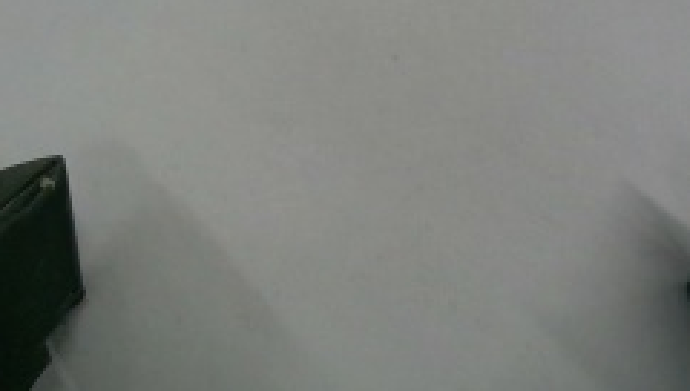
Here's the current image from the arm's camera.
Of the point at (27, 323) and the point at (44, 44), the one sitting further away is the point at (44, 44).
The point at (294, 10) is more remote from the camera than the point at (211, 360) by 22 millimeters.
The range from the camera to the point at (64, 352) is 93 millimeters.
